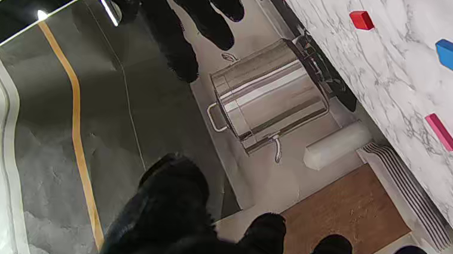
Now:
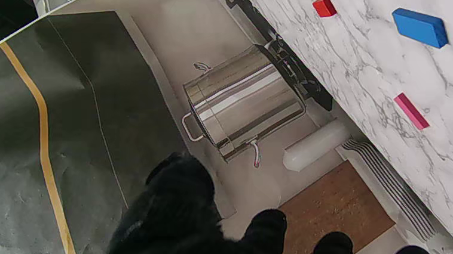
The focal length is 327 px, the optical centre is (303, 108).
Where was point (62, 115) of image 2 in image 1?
[94, 96]
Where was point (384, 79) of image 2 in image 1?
[416, 97]
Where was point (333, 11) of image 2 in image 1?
[371, 25]
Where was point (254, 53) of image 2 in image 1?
[282, 47]
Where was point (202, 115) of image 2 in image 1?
[227, 106]
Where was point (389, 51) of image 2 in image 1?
[425, 74]
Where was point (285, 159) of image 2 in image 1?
[306, 157]
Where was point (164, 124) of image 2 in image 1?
[189, 112]
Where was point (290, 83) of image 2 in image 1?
[315, 80]
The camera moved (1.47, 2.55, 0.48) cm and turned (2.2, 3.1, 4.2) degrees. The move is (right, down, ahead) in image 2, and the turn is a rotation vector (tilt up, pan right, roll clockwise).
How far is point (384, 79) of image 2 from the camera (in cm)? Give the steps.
In image 1: (416, 97)
Lens distortion: small
Without the rotation = (416, 97) rotated by (-2.2, -3.1, -4.2) degrees = (396, 102)
Shift in y = 102 − 79 = 23 px
Pixels from centre = 102 − 108 = -6 px
Depth = (focal length × move down − pixels from centre × move ahead) ÷ shift = (327 × 2.55 − (-6) × 0.48) ÷ 23 = (833.85 − (-2.88)) ÷ 23 = 836.73 ÷ 23 = 36.4 cm
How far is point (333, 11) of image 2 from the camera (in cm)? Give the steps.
In image 1: (371, 25)
Lens distortion: small
Without the rotation = (371, 25) rotated by (-2.2, -3.1, -4.2) degrees = (347, 35)
Shift in y = 35 − 11 = 24 px
Pixels from centre = 35 − 108 = -73 px
Depth = (focal length × move down − pixels from centre × move ahead) ÷ shift = (327 × 2.55 − (-73) × 0.48) ÷ 24 = (833.85 − (-35.04)) ÷ 24 = 868.89 ÷ 24 = 36.2 cm
